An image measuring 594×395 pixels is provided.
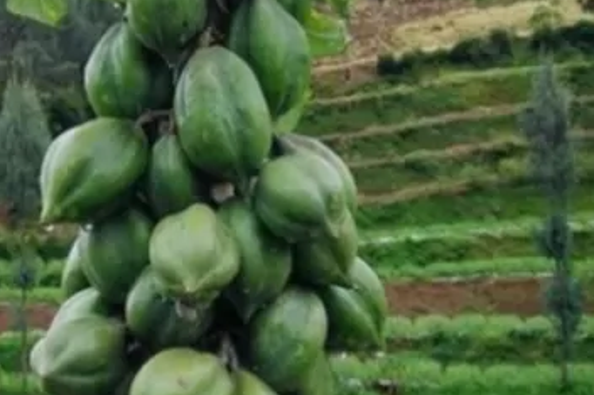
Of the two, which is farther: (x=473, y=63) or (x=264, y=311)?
(x=473, y=63)

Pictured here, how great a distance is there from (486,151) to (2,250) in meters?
16.4

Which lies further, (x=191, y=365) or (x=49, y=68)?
(x=49, y=68)

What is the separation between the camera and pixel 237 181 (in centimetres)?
175

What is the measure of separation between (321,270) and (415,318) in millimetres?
34572

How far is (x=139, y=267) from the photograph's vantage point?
178 centimetres

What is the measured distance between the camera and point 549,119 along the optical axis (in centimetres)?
3647

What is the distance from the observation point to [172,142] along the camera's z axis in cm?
175

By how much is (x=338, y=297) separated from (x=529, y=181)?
42.0 meters

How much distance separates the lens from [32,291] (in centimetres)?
3857

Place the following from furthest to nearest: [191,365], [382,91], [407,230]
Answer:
[382,91]
[407,230]
[191,365]

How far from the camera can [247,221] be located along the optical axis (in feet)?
5.73

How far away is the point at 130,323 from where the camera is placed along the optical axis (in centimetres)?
175

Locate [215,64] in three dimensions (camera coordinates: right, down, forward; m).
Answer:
(-0.11, -0.17, 1.71)

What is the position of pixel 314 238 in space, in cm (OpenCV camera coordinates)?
(2, 5, 178)

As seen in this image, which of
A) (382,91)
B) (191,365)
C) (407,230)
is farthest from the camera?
(382,91)

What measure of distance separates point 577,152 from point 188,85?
43431 millimetres

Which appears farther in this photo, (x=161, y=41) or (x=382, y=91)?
(x=382, y=91)

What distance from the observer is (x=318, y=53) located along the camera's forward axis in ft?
7.42

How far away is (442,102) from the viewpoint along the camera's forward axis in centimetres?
4871

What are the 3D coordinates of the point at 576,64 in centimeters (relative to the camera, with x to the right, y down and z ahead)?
(991, -473, 4824)

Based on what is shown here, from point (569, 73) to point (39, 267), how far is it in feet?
66.7

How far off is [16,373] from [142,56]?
34.0 metres
